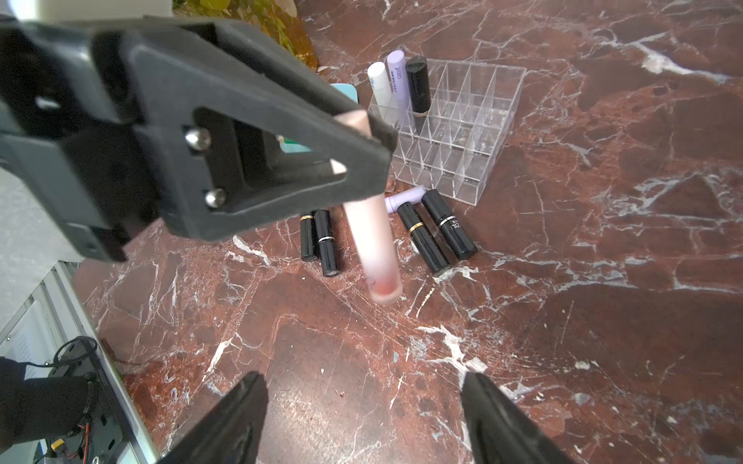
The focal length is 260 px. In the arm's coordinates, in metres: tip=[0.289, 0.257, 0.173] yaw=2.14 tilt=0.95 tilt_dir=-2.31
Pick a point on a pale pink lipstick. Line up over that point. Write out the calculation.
Pale pink lipstick: pixel (374, 240)
Spot straight below the gripper: (426, 372)
Error right in the image ~ 0.003 m
Error up in the image ~ 0.054 m
Image right, in the arm's axes = (cos(yaw), sin(yaw)) = (cos(2.14), sin(2.14)) = (-0.539, 0.842)
Image up, in the arm's axes = (-sin(yaw), cos(yaw)) = (-0.842, -0.539)
Move = error right * image right + error up * image up = 0.003 * (-0.539, 0.842) + 0.054 * (-0.842, -0.539) = (-0.047, -0.027) m
Target = tip + move = (0.289, 0.257) + (-0.047, -0.027) = (0.242, 0.230) m
Distance to move = sqrt((-0.047)**2 + (-0.027)**2) = 0.054 m
Lined up already (within 0.02 m)? 0.054 >= 0.02, so no
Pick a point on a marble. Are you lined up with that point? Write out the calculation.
Marble: pixel (564, 321)
Spot straight below the gripper: (426, 372)
Error right in the image ~ 0.116 m
Error up in the image ~ 0.037 m
Image right, in the arm's axes = (cos(yaw), sin(yaw)) = (cos(2.14), sin(2.14)) = (-0.539, 0.842)
Image up, in the arm's axes = (-sin(yaw), cos(yaw)) = (-0.842, -0.539)
Move = error right * image right + error up * image up = 0.116 * (-0.539, 0.842) + 0.037 * (-0.842, -0.539) = (-0.094, 0.078) m
Target = tip + move = (0.289, 0.257) + (-0.094, 0.078) = (0.195, 0.335) m
Distance to move = sqrt((-0.094)**2 + 0.078**2) = 0.122 m
Lined up (within 0.02 m)? 0.122 >= 0.02, so no
